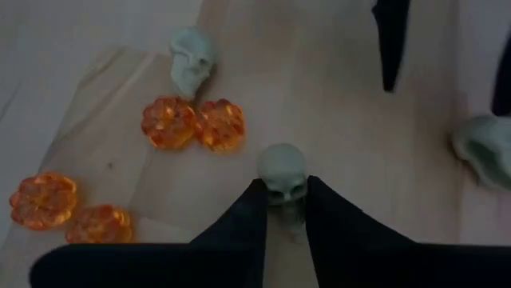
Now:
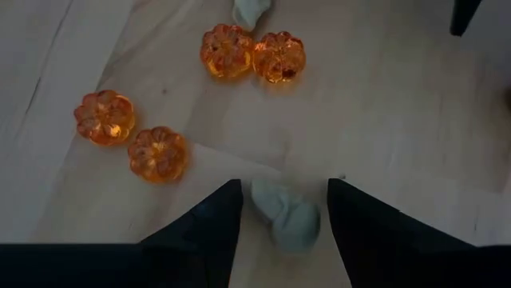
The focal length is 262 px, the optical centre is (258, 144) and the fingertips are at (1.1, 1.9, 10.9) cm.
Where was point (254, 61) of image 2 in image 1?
[195, 129]
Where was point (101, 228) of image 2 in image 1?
out of view
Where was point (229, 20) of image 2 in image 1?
[171, 90]
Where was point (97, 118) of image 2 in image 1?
[33, 203]
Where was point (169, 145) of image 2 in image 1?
[108, 226]
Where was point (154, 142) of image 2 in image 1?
[93, 224]
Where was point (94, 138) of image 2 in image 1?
[31, 224]
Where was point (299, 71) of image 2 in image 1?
[240, 135]
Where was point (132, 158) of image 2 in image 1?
[70, 241]
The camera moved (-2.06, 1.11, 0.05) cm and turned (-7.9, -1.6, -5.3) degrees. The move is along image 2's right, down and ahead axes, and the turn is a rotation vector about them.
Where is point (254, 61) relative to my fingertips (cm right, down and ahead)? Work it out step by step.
Match in image 1: (195, 129)
Lens distortion: small
With the camera's turn undone = (195, 129) rotated by (7.9, 1.6, 5.3) degrees = (205, 87)
Parallax in x = 205 - 254 = -49 px
Pixels from centre = 205 - 258 = -53 px
Depth = (focal length * move right - pixels from centre * move ahead) / parallax = (262 * (-2.06) - (-53) * 0.05) / (-49) = (-539.72 - (-2.65)) / (-49) = -537.07 / (-49) = 11.0 cm
Right of the camera = (x - centre x) * depth / focal length = (254 - 258) * 11.0 / 262 = -0.2 cm
Down from the camera = (y - centre y) * depth / focal length = (61 - 144) * 11.0 / 262 = -3.5 cm
From the fingertips = (right, down, depth) - fingertips = (-0.2, -3.5, 11.0) - (1.1, 1.9, 10.9) = (-1.3, -5.4, 0.1) cm
If I closed now, would that point be between the fingertips? no
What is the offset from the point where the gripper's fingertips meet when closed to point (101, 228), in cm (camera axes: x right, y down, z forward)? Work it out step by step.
Match in image 1: out of view, so can't triangulate
Depth by eye ≈ 10.5 cm
Right of the camera = (x - centre x) * depth / focal length = (101 - 258) * 10.5 / 262 = -6.3 cm
Down from the camera = (y - centre y) * depth / focal length = (228 - 144) * 10.5 / 262 = 3.4 cm
From the fingertips = (right, down, depth) - fingertips = (-6.3, 3.4, 10.5) - (1.1, 1.9, 10.9) = (-7.4, 1.5, -0.4) cm
If I closed now, would that point be between the fingertips? no
